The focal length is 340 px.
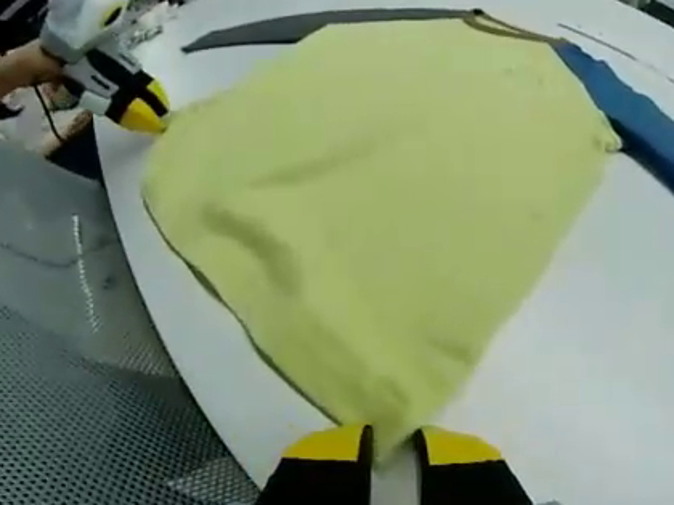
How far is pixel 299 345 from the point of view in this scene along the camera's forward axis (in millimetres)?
140

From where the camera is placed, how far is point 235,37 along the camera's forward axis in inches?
17.52

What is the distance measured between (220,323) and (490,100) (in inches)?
9.06

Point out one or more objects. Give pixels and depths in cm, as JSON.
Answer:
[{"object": "yellow garment", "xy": [379, 181], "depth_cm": 18.4}]

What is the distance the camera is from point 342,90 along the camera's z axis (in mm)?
254

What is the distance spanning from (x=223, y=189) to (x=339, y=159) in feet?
0.25

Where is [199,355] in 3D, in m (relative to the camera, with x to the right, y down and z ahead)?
(-0.068, 0.048, 0.150)

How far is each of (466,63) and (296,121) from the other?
0.524 feet

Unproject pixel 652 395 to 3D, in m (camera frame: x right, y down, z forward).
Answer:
(0.133, 0.060, 0.088)

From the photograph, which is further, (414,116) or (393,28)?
(393,28)

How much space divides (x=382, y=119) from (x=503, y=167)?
89 millimetres

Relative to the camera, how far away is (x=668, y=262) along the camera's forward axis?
0.12m

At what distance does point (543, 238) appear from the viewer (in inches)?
5.63

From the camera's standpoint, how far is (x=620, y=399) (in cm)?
9.3

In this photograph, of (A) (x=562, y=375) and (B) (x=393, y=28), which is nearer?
(A) (x=562, y=375)

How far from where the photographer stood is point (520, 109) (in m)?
0.20

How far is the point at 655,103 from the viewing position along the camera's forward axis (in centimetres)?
20.0

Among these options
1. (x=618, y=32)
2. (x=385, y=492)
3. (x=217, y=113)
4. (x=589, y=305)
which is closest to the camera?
(x=385, y=492)
